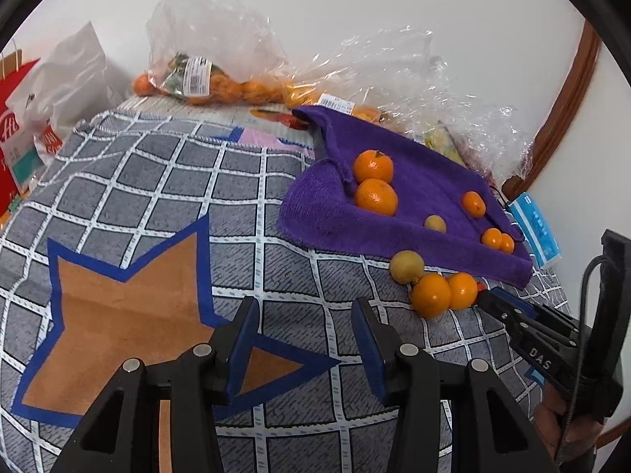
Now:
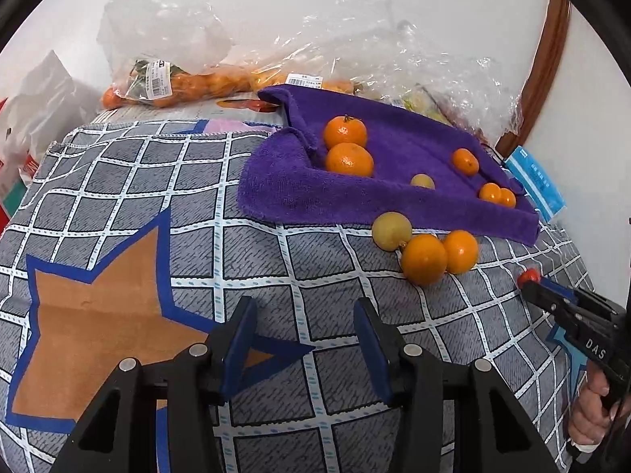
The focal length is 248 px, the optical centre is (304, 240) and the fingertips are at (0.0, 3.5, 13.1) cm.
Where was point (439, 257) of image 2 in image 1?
[444, 295]
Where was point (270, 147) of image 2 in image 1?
[313, 176]
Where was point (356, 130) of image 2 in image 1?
[384, 166]
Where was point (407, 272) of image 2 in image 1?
[415, 304]
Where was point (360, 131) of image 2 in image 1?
[388, 168]
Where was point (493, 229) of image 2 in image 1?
[490, 271]
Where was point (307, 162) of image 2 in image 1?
[343, 195]
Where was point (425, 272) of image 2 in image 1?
[430, 306]
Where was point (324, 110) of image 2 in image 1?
[354, 139]
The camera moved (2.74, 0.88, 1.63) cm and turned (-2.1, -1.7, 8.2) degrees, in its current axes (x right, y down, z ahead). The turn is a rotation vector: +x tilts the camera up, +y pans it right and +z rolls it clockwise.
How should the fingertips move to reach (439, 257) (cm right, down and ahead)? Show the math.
Same point in image 1: (444, 295)
Lens distortion: too large to triangulate
Estimated depth ≈ 14.3 cm
Right of the camera ≈ 8.7 cm
Down from the camera ≈ 1.1 cm
Offset = (right, down, depth) - fingertips = (8.7, 1.1, 14.3) - (0.0, 3.5, 13.1) = (8.7, -2.4, 1.2) cm
Between the fingers? no
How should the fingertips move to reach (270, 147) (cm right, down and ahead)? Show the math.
Same point in image 1: (313, 176)
Lens distortion: small
Corrected for the turn = (313, 176) rotated by (2.1, 1.7, -8.2) degrees = (310, 165)
Disparity in x = 310 - 270 = 40 px
Pixels from centre = 310 - 304 = 6 px
Depth = (focal length × move right - pixels from centre × move ahead) / disparity = (248 × 2.74 - 6 × 1.63) / 40 = (679.52 - 9.78) / 40 = 669.74 / 40 = 16.7 cm
Right of the camera ≈ -2.5 cm
Down from the camera ≈ -6.6 cm
Offset = (right, down, depth) - fingertips = (-2.5, -6.6, 16.7) - (0.0, 3.5, 13.1) = (-2.5, -10.1, 3.6) cm
Between the fingers? no
